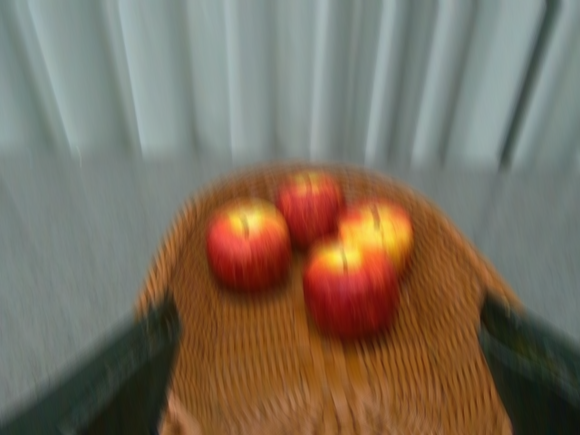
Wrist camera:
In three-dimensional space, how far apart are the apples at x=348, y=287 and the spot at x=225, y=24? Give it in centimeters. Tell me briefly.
Just about 47.5 cm.
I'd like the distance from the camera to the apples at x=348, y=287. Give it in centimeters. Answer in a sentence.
It's roughly 24.1 cm from the lens.
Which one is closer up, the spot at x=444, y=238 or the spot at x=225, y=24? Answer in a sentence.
The spot at x=444, y=238 is closest.
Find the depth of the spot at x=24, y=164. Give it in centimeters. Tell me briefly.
60.4 cm from the camera.
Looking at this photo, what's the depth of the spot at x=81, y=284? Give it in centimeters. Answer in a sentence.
The depth is 34.0 cm.
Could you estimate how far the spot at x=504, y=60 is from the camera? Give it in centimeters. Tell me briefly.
Depth: 55.7 cm.
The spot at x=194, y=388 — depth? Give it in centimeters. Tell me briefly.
21.4 cm from the camera.
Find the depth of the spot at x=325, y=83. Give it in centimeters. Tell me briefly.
Somewhere near 59.0 cm.
